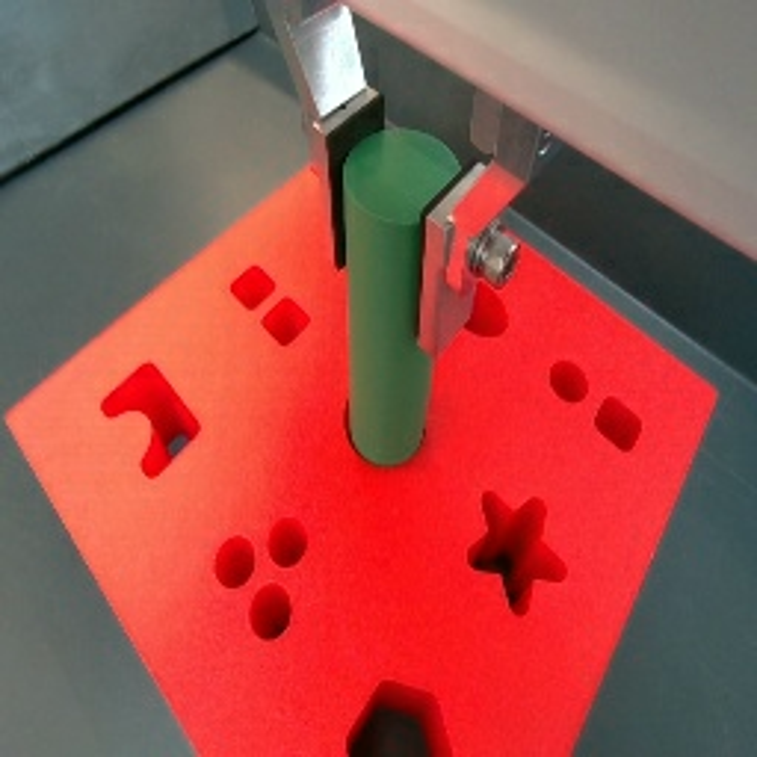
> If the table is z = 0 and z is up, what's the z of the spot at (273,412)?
~5.0 centimetres
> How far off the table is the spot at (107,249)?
~0.0 centimetres
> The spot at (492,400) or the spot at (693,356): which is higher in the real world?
the spot at (492,400)
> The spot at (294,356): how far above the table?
~4.9 centimetres
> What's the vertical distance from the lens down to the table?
~22.3 centimetres
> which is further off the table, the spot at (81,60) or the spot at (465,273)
the spot at (465,273)
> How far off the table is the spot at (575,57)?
~18.8 centimetres
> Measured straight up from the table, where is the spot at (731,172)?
~18.6 centimetres
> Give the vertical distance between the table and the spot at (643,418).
~5.0 centimetres
